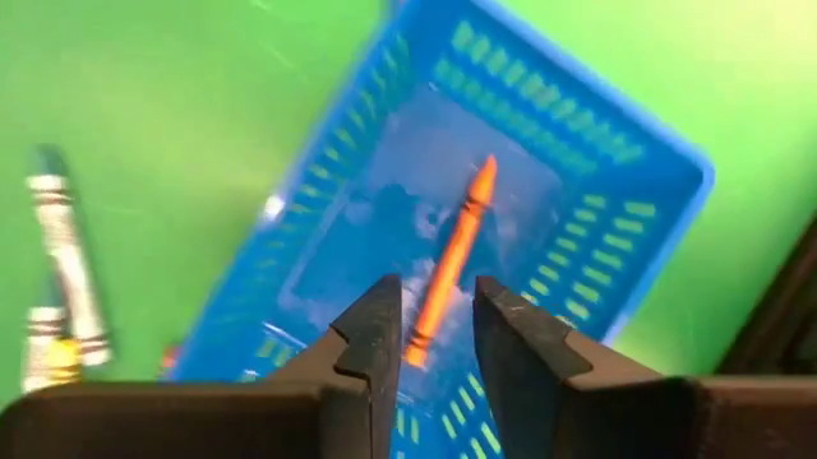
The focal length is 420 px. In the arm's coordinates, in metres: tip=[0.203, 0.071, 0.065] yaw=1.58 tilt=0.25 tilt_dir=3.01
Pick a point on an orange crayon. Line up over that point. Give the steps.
Orange crayon: at (455, 249)
Spot straight below the gripper: (425, 249)
Error right in the picture ≈ 0.012 m
Error up in the picture ≈ 0.001 m
Picture right, in the arm's axes = (cos(yaw), sin(yaw)) = (cos(1.58), sin(1.58)) = (-0.009, 1.000)
Picture up, in the arm's axes = (-sin(yaw), cos(yaw)) = (-1.000, -0.009)
Move = error right × picture right + error up × picture up = 0.012 × (-0.009, 1.000) + 0.001 × (-1.000, -0.009) = (-0.001, 0.012) m
New position = tip + move = (0.203, 0.071) + (-0.001, 0.012) = (0.202, 0.083) m
Length of the move = √((-0.001)² + 0.012²) = 0.012 m
Already lined up (within 0.02 m)? 0.012 < 0.02, so yes
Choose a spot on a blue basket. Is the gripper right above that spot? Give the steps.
Blue basket: at (561, 166)
Spot straight below the gripper: (425, 249)
Error right in the picture ≈ 0.057 m
Error up in the picture ≈ 0.035 m
Picture right, in the arm's axes = (cos(yaw), sin(yaw)) = (cos(1.58), sin(1.58)) = (-0.009, 1.000)
Picture up, in the arm's axes = (-sin(yaw), cos(yaw)) = (-1.000, -0.009)
Move = error right × picture right + error up × picture up = 0.057 × (-0.009, 1.000) + 0.035 × (-1.000, -0.009) = (-0.036, 0.057) m
New position = tip + move = (0.203, 0.071) + (-0.036, 0.057) = (0.167, 0.128) m
Length of the move = √((-0.036)² + 0.057²) = 0.067 m
Lined up (within 0.02 m)? 0.067 ≥ 0.02, so no
